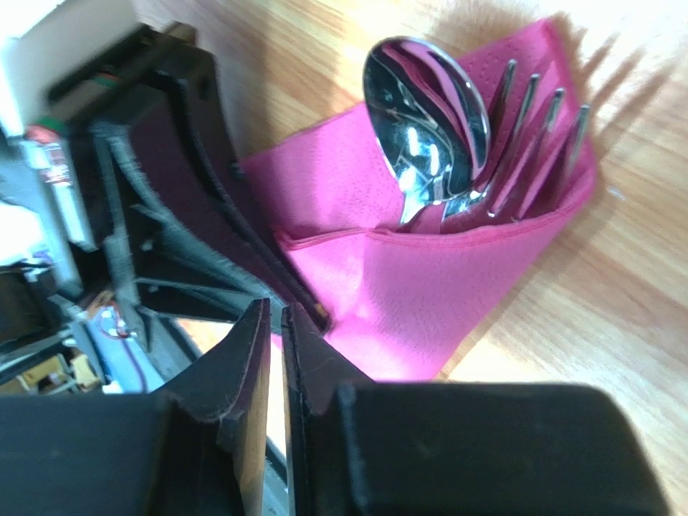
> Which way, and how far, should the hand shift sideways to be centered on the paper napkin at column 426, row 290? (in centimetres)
Right: 4.8 cm.
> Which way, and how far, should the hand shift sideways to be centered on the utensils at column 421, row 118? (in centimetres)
Right: 3.5 cm.
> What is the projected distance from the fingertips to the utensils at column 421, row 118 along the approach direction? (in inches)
0.5 in.
